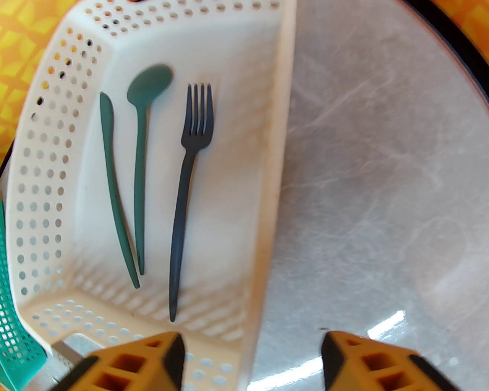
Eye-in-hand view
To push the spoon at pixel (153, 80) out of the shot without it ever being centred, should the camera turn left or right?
right

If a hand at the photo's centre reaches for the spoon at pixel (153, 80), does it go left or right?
left

